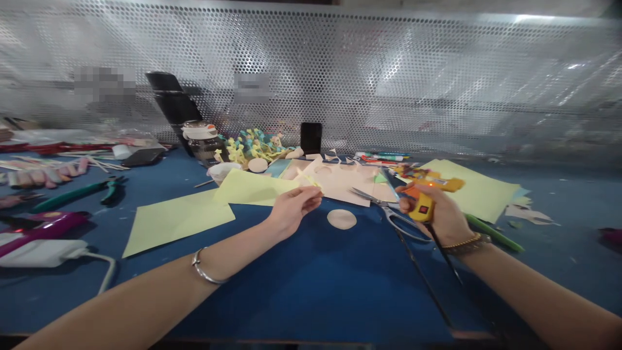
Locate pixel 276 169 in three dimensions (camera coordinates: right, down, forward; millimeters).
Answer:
(-118, -23, 489)

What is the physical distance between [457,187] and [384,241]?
164 mm

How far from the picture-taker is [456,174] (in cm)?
49.6

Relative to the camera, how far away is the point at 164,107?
0.436 meters

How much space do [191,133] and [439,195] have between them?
57.7 cm

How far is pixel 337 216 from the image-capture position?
0.308m

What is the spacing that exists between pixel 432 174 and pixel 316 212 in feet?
0.754

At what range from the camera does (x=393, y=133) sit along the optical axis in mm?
634

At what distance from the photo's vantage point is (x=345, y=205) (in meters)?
0.343

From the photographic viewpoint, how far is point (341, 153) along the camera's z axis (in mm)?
620

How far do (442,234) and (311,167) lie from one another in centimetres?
36.1

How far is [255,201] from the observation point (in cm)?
35.2

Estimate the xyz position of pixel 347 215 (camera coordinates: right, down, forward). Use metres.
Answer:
(0.071, 0.111, 0.316)

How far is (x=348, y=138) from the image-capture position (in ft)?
2.004

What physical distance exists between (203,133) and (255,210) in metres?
0.312

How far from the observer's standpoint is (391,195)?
1.254 ft

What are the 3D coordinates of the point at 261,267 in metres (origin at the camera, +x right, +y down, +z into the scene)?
(-0.069, 0.165, 0.205)
